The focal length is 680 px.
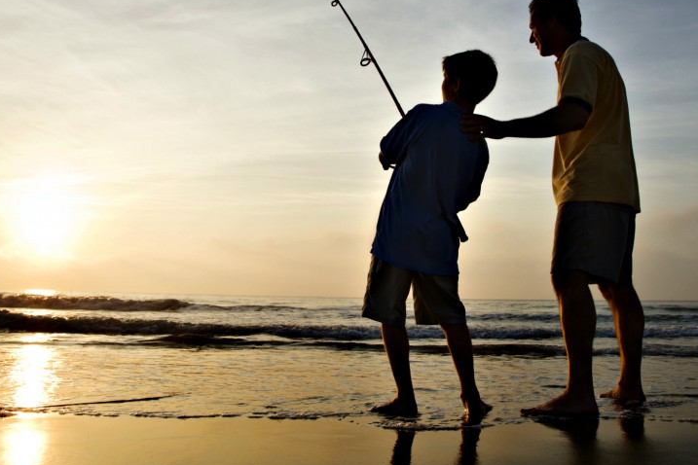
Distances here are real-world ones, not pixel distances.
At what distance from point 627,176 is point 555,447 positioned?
1281mm

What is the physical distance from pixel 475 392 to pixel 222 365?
2.61m

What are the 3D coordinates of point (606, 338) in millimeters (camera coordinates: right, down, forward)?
(3737, 1532, 9772)

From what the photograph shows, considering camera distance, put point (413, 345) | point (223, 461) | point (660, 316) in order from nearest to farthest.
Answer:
point (223, 461)
point (413, 345)
point (660, 316)

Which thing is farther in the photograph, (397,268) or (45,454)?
(397,268)

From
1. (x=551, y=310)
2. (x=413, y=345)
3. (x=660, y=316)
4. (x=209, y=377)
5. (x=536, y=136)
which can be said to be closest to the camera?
(x=536, y=136)

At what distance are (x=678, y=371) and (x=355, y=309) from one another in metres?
15.4

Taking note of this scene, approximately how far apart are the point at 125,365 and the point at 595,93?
12.8 ft

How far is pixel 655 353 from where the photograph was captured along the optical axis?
6.64 metres

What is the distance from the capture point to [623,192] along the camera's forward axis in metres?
2.95

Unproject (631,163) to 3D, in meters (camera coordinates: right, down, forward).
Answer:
(1.29, -0.31, 3.03)

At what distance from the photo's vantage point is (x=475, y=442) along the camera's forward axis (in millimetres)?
2523

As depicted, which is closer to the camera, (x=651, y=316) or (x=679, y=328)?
(x=679, y=328)

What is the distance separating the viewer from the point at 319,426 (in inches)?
113

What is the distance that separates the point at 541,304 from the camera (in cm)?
2429

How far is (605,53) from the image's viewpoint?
119 inches

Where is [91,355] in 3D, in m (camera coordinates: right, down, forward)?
(-2.14, 1.02, 5.81)

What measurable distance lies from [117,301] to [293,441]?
18.8m

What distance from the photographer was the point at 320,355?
19.7ft

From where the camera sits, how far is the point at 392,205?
10.2 feet

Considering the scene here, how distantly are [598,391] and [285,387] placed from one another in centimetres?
186

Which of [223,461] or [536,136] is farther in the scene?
[536,136]

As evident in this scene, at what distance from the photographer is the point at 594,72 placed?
113 inches
